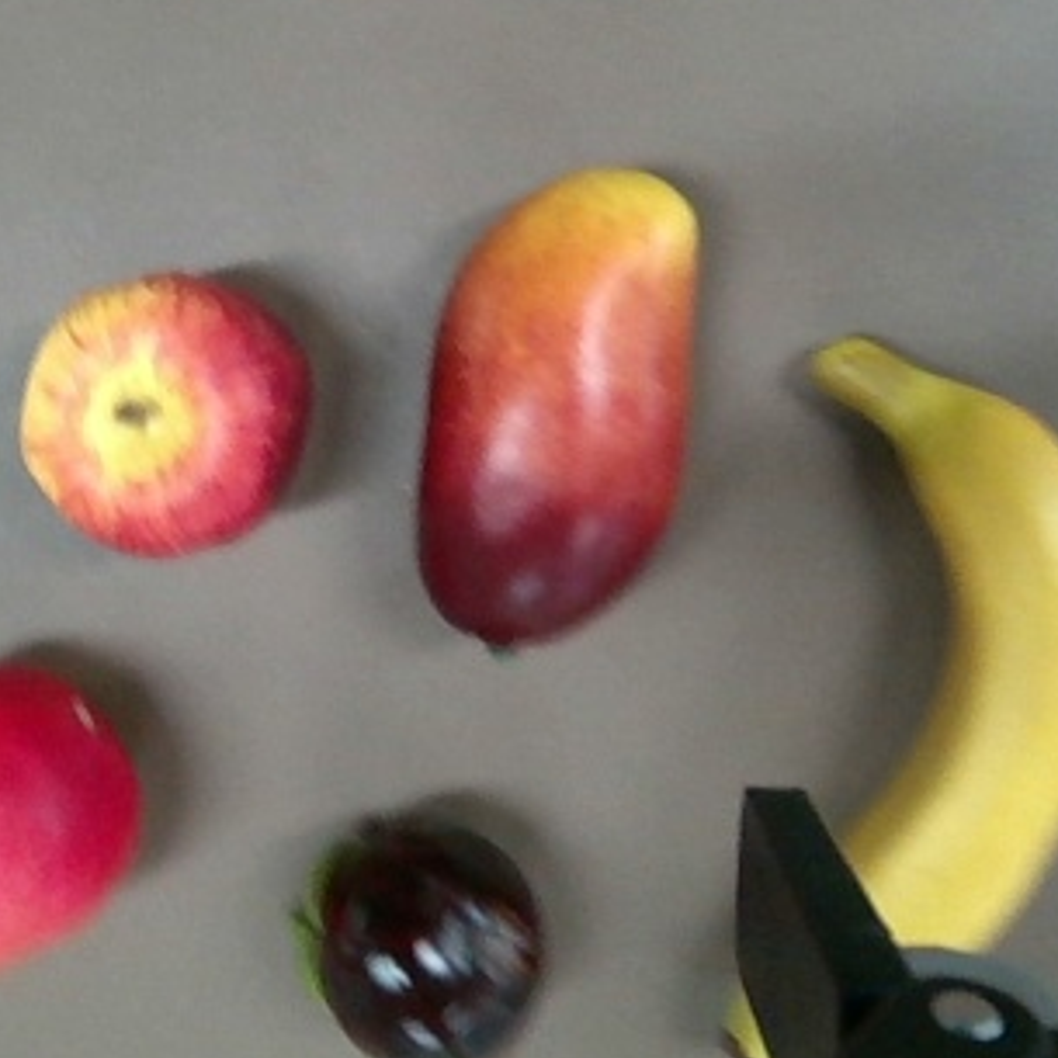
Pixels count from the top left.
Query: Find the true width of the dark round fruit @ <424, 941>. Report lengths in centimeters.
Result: Around 5.9 cm
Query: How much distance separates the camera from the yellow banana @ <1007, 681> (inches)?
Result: Around 12.9 in
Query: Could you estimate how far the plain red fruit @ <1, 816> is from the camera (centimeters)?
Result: Around 32.7 cm
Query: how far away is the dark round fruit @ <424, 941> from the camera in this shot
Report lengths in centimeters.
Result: Around 32.8 cm
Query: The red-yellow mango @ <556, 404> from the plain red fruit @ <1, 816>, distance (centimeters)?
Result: Around 16.9 cm
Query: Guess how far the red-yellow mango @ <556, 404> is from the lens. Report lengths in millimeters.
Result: Around 313 mm
